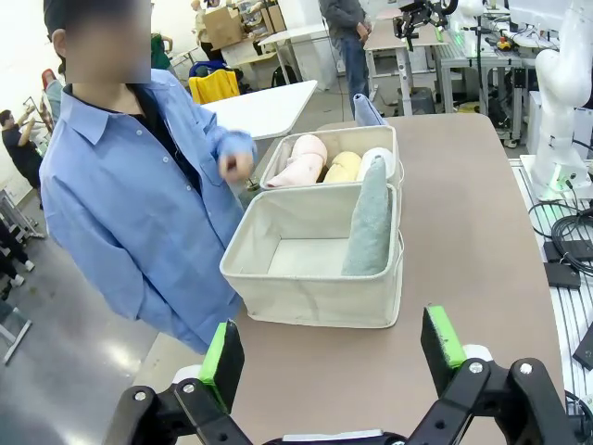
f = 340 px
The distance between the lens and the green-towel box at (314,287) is 19 in.
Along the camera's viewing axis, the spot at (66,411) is 59 in out.
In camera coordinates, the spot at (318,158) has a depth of 30 in.
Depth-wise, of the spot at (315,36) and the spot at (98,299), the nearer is the spot at (98,299).
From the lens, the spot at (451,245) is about 24 in away.
